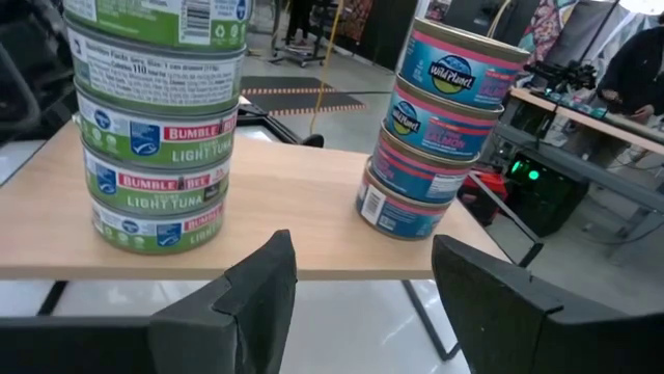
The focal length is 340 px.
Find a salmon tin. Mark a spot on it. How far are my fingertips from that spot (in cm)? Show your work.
Where the fingertips would meet: pixel (369, 246), depth: about 10.9 cm
Salmon tin: pixel (462, 65), depth: about 21.7 cm
Ahead = object depth - fingertip depth = 21.7 - 10.9 = 10.8 cm
Right of the fingertips: about 7.1 cm
Down from the fingertips: about -9.8 cm
Distance = sqrt(ahead^2 + right^2 + down^2) = sqrt(10.8^2 + 7.1^2 + (-9.8)^2) = 16.2 cm
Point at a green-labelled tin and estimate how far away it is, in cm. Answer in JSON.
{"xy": [192, 25], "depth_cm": 14.0}
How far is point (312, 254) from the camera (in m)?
0.25
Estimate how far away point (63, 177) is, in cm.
24.7
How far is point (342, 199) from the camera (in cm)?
32.5
